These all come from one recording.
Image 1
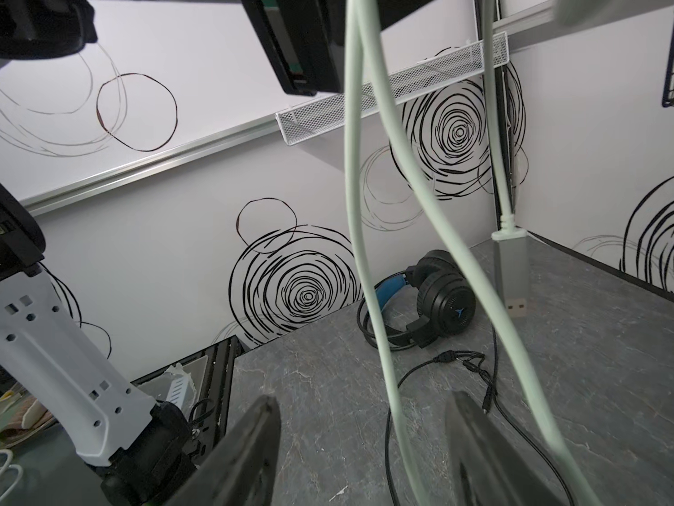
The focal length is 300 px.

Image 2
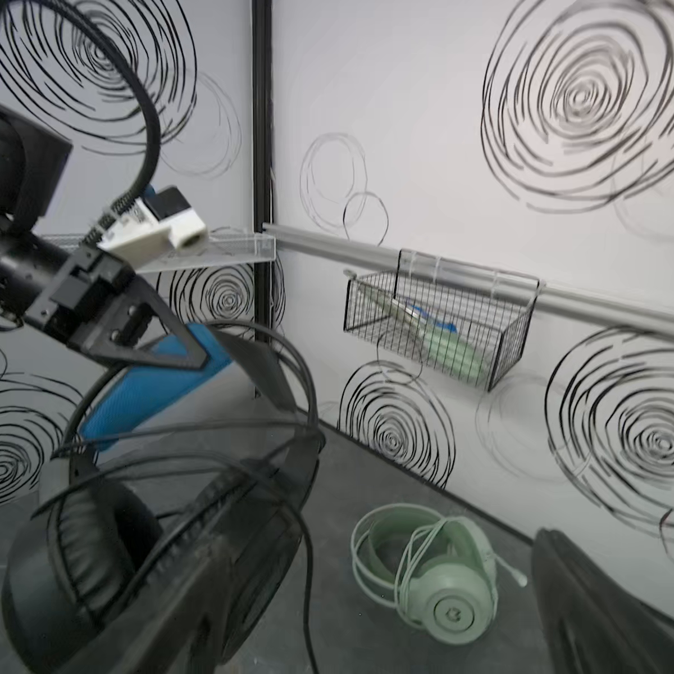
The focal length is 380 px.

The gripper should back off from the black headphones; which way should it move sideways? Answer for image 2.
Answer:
right
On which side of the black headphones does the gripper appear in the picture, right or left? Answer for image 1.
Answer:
left
